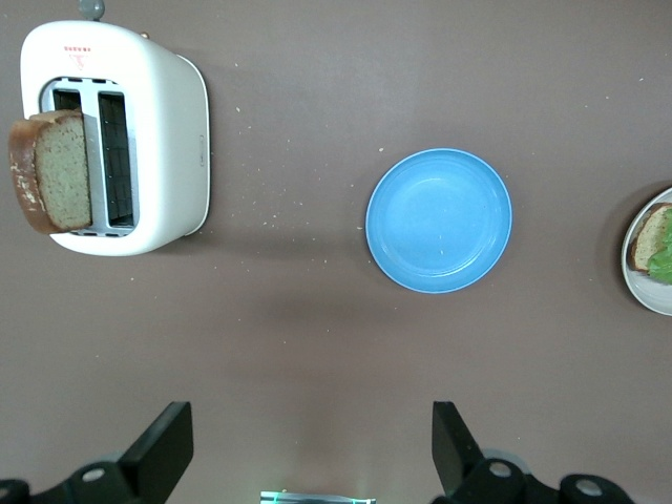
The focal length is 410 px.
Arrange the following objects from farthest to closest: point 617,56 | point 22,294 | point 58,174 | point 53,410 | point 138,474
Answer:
point 53,410
point 22,294
point 617,56
point 58,174
point 138,474

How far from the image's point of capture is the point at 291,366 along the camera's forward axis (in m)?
0.628

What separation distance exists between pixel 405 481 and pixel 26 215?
0.655 metres

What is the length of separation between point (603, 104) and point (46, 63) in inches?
25.20

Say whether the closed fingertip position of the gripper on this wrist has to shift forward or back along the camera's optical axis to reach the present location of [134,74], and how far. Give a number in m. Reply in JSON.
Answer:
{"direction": "forward", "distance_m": 0.210}

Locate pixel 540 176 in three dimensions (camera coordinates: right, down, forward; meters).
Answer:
(0.277, -0.110, 0.558)

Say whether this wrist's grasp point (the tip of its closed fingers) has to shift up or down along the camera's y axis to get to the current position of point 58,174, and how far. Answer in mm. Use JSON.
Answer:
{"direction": "up", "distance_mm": 134}

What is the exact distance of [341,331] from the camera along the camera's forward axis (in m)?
0.613

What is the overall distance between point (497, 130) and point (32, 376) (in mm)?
784

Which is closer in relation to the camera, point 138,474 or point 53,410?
point 138,474

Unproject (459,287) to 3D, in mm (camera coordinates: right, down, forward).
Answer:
(169, 43, 573)

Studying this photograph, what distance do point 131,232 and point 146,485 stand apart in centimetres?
34.4

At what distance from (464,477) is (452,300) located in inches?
20.00

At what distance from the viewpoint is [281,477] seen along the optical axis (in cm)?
67.9

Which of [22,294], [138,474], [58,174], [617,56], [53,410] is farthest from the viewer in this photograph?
[53,410]

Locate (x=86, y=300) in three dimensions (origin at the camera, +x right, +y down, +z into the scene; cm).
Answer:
(-37.6, 6.6, 60.0)

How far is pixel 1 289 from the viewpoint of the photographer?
1.953ft

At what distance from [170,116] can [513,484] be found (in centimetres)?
42.6

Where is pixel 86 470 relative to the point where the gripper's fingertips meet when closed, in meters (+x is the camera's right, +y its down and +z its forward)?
(-0.054, -0.007, -0.061)

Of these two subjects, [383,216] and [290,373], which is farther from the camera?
[290,373]

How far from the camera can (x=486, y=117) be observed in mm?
539

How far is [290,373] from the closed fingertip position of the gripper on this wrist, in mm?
485

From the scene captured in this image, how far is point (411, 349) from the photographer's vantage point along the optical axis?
621 millimetres

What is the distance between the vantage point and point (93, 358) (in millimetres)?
624

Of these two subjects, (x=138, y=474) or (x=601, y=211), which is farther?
(x=601, y=211)

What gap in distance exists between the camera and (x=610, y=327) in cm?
61.4

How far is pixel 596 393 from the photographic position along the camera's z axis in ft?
2.105
